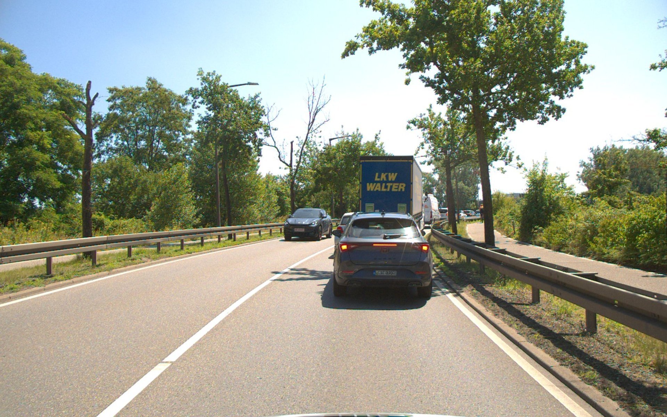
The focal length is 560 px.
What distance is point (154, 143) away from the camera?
179 ft

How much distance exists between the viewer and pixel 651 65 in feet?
43.9

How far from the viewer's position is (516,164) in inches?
1044

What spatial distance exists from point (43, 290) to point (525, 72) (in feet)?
39.1

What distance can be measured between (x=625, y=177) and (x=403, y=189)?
11.6 metres

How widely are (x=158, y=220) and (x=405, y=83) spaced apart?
2363 cm

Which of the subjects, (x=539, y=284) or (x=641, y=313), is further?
(x=539, y=284)

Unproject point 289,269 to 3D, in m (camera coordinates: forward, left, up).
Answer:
(14.46, 1.26, -1.57)

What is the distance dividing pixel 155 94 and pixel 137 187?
15.3m

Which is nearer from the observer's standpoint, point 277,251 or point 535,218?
point 277,251

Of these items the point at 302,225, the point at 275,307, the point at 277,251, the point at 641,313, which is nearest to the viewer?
the point at 641,313

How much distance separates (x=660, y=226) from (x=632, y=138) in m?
3.64

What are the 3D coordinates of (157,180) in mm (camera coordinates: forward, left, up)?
(42804, 13869, 1812)

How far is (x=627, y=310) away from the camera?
495cm

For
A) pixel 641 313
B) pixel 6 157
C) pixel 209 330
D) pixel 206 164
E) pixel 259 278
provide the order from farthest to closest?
pixel 206 164 → pixel 6 157 → pixel 259 278 → pixel 209 330 → pixel 641 313

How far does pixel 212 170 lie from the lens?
42.1 meters

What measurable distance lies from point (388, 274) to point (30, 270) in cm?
901

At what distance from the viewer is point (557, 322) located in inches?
269

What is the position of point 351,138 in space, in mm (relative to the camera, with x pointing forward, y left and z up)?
(49958, -1090, 5625)

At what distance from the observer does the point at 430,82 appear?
15.7m

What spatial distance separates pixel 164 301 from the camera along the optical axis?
9.18 meters

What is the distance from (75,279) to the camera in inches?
448
